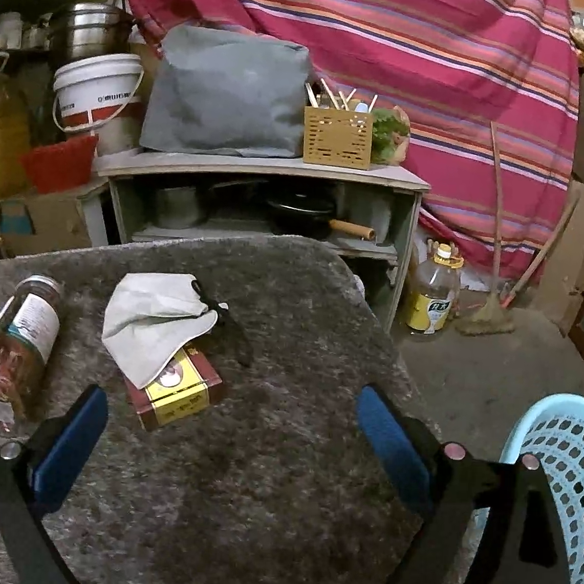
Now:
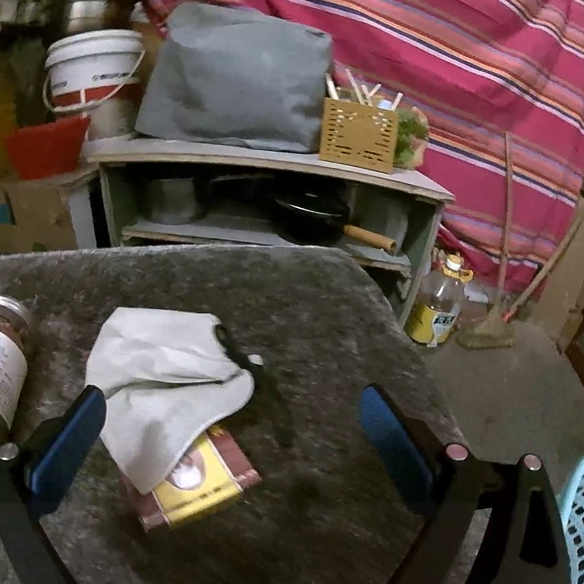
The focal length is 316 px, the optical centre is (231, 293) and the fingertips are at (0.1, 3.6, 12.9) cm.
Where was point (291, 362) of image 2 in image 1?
[257, 315]
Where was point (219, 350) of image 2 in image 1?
[195, 296]
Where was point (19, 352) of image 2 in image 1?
[54, 313]
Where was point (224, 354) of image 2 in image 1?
[199, 299]
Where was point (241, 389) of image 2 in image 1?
[209, 320]
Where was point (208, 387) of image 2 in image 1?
[187, 320]
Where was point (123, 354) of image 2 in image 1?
[130, 301]
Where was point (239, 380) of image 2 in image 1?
[208, 315]
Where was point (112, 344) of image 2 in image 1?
[123, 296]
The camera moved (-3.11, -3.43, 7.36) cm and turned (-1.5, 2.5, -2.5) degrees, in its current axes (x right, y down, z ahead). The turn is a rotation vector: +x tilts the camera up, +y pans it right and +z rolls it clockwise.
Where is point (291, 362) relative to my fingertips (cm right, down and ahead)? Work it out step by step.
Match in image 1: (257, 315)
Lens distortion: small
With the camera's turn undone = (257, 315) rotated by (1.5, -2.5, 2.5) degrees = (242, 307)
Shift in y = 307 - 362 = -55 px
Pixels from centre = 307 - 293 = 14 px
Depth = (focal length * move down - pixels from centre * move ahead) / shift = (316 * (-3.43) - 14 * 7.36) / (-55) = (-1083.88 - 103.04) / (-55) = -1186.92 / (-55) = 21.6 cm
Right of the camera ≈ 4.2 cm
Down from the camera ≈ 4.8 cm
From the fingertips = (right, down, depth) - fingertips = (4.2, 4.8, 21.6) - (0.1, 3.6, 12.9) = (4.1, 1.2, 8.7) cm
Would closing now pinch that exact spot? no
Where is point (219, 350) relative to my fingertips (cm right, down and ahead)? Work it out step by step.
Match in image 1: (195, 296)
Lens distortion: small
With the camera's turn undone = (195, 296) rotated by (1.5, -2.5, 2.5) degrees = (181, 286)
Shift in y = 286 - 350 = -64 px
Pixels from centre = 286 - 293 = -7 px
Depth = (focal length * move down - pixels from centre * move ahead) / shift = (316 * (-3.43) - (-7) * 7.36) / (-64) = (-1083.88 - (-51.52)) / (-64) = -1032.36 / (-64) = 16.1 cm
Right of the camera = (x - centre x) * depth / focal length = (219 - 231) * 16.1 / 316 = -0.6 cm
Down from the camera = (y - centre y) * depth / focal length = (350 - 293) * 16.1 / 316 = 2.9 cm
From the fingertips = (right, down, depth) - fingertips = (-0.6, 2.9, 16.1) - (0.1, 3.6, 12.9) = (-0.7, -0.7, 3.2) cm
Would closing now pinch that exact spot? no
